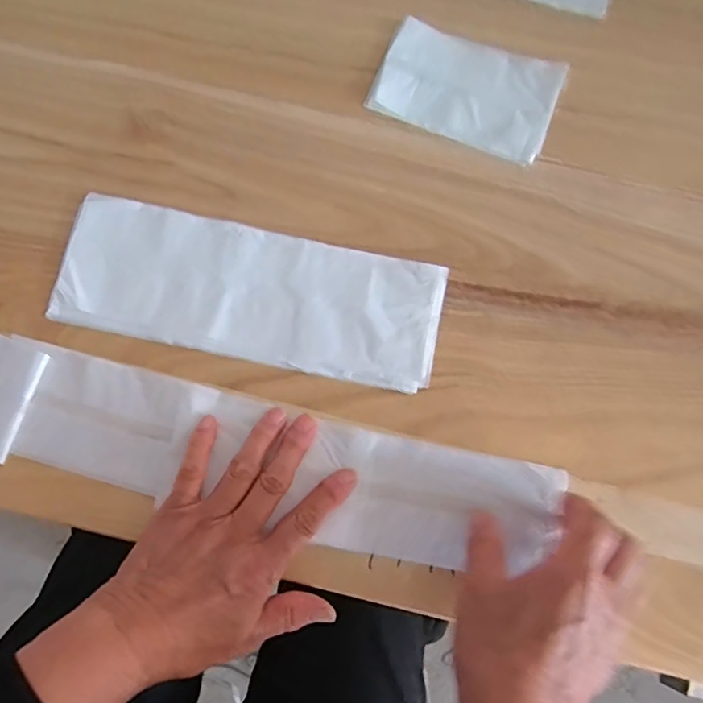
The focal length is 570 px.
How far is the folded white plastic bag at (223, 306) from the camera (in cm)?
38.1
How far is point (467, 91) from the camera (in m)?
0.408
